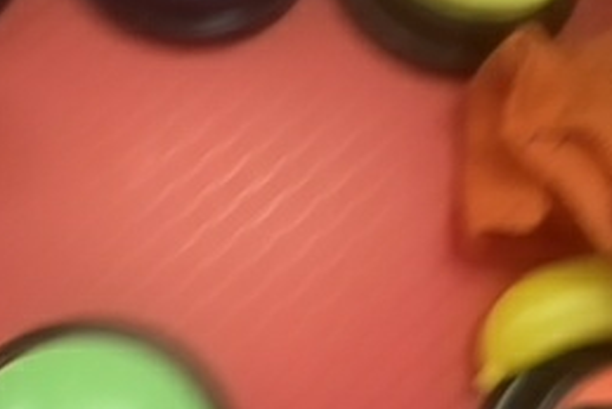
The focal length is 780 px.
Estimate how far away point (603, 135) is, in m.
0.21
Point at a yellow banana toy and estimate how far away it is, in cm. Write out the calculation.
Position in the image: (575, 303)
Endpoints: (543, 269), (567, 350)
Apparent size = √((567 - 543)² + (350 - 269)²) = 84 px
True size ≈ 2.5 cm
Distance from the camera = focal length × true size / apparent size = 780 × 2.5 / 84 = 23.2 cm
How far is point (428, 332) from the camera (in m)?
0.25
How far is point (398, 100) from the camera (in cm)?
26.1
